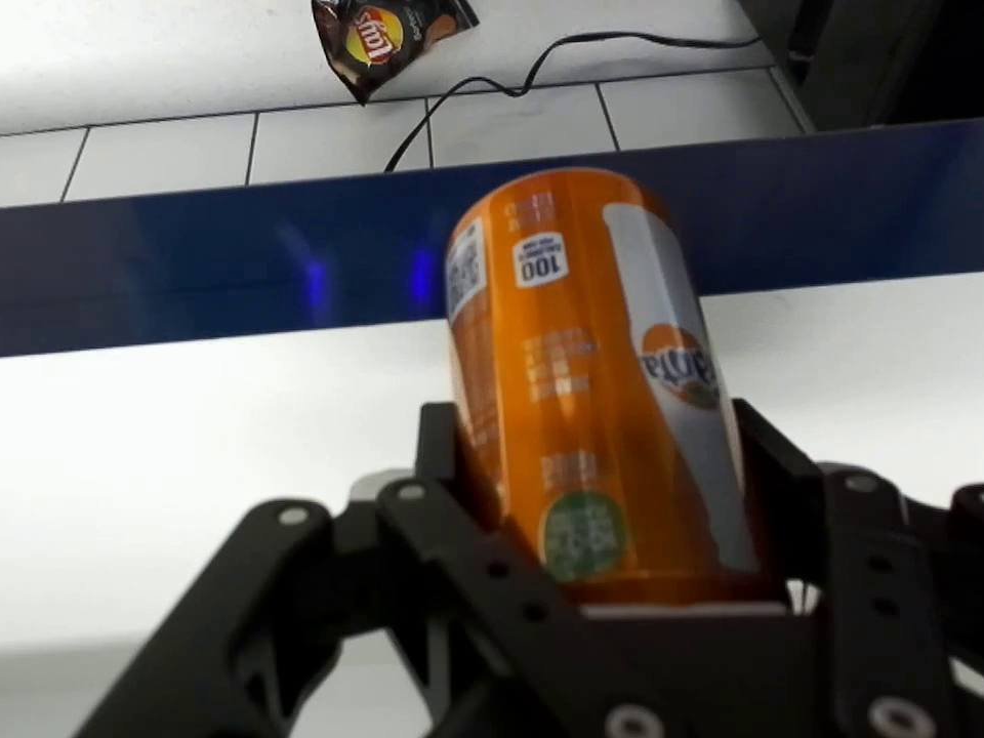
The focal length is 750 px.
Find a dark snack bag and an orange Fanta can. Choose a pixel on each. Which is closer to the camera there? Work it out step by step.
Dark snack bag: at (390, 46), depth ≈ 79.5 cm
Orange Fanta can: at (569, 338), depth ≈ 14.0 cm
Compare the depths: 14.0 < 79.5
Closer to the camera: orange Fanta can
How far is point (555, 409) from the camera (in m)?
0.13
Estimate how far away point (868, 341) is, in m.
0.24
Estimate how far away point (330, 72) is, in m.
0.86
